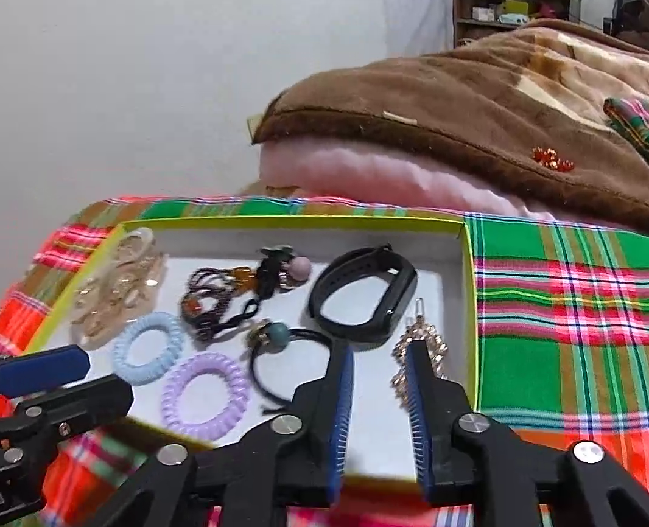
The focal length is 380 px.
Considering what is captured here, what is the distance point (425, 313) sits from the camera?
8.00 inches

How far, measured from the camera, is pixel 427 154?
1.185 ft

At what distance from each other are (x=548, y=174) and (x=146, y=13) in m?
0.968

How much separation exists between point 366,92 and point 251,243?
277mm

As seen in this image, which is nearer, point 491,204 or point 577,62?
point 491,204

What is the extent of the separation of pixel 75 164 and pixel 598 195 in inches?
40.07

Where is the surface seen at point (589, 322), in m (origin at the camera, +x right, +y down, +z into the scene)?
(0.150, 0.035, 0.174)

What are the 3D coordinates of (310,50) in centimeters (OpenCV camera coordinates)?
(-7.0, -74.9, 117.7)

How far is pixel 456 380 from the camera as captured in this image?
0.544ft

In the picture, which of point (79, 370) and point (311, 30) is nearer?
point (79, 370)

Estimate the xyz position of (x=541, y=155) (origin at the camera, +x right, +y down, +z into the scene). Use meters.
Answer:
(0.246, -0.126, 0.366)

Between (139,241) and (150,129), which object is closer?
(139,241)

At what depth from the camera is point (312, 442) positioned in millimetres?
77

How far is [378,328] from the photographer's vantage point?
188 mm

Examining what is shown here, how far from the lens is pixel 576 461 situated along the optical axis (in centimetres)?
5.5

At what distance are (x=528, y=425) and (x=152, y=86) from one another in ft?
3.401

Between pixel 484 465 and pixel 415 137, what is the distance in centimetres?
35.1

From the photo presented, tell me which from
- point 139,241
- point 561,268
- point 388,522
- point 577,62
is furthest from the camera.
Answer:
point 577,62

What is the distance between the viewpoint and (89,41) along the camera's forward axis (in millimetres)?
649

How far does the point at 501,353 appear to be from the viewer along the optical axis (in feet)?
0.573

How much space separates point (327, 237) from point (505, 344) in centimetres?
12.7

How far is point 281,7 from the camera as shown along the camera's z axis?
1010mm

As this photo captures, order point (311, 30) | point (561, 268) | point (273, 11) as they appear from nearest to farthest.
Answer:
point (561, 268)
point (273, 11)
point (311, 30)
